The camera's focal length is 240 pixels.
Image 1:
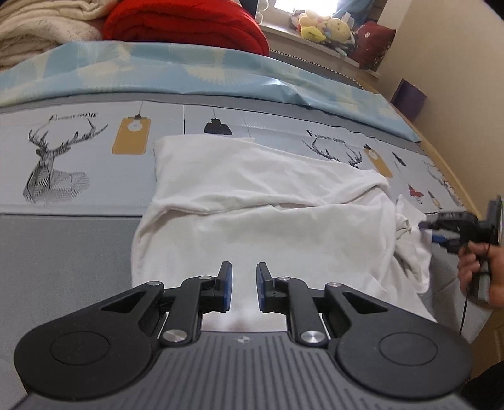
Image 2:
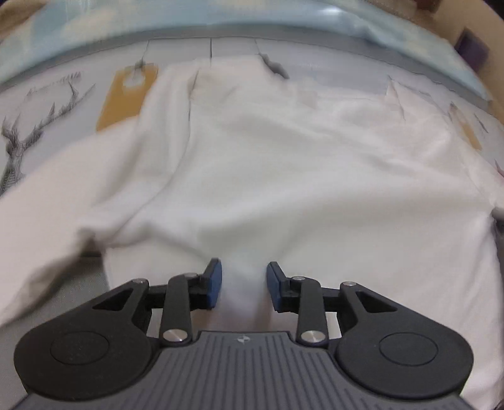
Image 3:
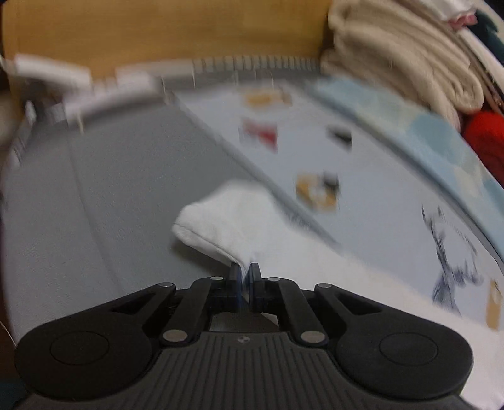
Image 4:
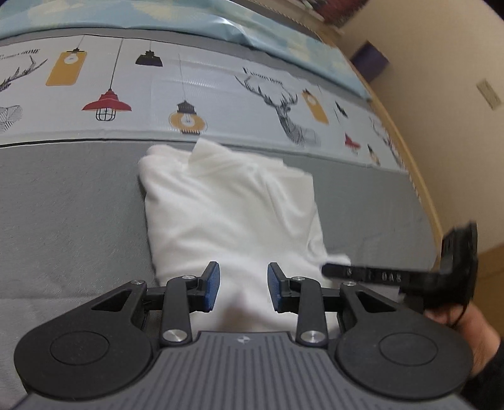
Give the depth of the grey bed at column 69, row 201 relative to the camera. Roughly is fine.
22 centimetres
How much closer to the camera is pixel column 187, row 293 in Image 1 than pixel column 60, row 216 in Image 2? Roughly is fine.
6 centimetres
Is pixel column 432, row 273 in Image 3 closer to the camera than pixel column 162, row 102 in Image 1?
Yes
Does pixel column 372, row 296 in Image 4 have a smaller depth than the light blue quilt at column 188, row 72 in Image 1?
Yes
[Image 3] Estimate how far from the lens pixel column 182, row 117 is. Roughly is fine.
37 centimetres
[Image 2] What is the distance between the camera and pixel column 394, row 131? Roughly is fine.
25 centimetres
